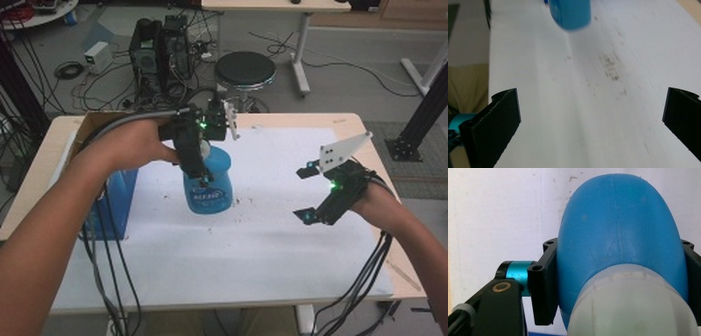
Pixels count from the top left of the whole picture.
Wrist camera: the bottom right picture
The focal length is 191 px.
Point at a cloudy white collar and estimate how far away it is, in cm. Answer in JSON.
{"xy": [633, 313], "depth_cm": 5.5}
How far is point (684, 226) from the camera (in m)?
0.317
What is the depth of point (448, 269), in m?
0.388
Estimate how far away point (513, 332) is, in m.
0.053
